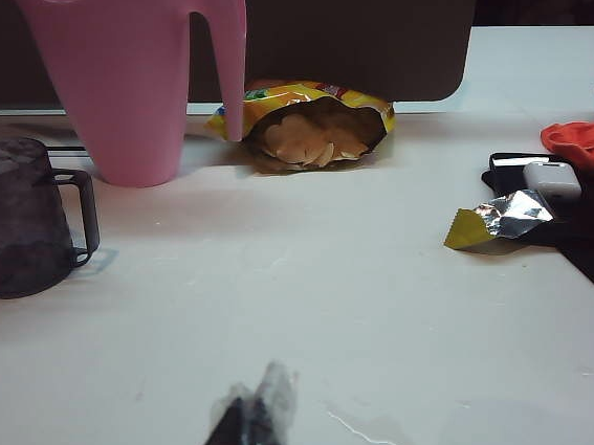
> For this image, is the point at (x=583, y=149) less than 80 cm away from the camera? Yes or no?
yes
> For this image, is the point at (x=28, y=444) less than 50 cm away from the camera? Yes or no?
yes
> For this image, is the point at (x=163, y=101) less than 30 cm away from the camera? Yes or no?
no
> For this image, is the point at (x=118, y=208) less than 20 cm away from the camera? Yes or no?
no
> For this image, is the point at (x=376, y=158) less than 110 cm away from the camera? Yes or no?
yes
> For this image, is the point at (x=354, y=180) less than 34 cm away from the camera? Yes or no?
no
